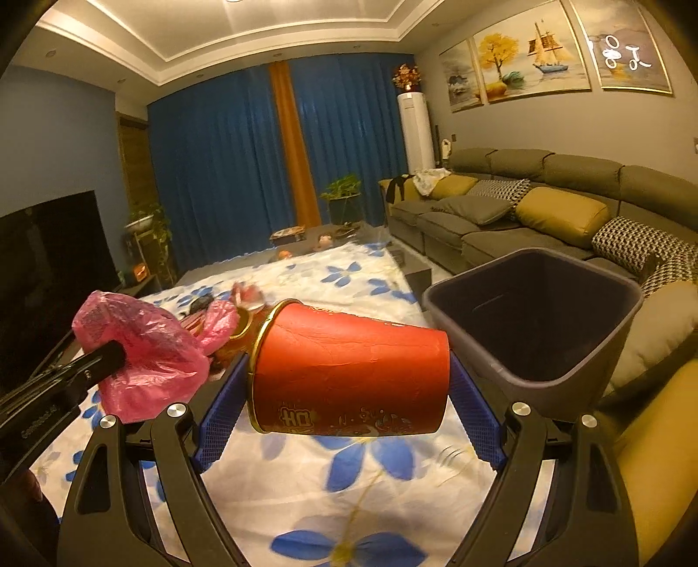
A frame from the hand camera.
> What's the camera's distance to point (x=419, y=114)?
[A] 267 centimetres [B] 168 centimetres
A
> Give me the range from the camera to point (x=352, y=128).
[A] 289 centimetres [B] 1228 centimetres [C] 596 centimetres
A
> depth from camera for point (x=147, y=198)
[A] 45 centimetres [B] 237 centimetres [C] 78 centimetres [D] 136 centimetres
B
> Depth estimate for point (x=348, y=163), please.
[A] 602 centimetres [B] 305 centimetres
B
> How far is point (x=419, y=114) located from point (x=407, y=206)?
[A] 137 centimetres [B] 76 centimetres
A
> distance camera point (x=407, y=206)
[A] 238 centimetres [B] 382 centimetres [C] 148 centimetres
A
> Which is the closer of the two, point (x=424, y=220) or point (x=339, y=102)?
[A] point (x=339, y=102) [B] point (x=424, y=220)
B
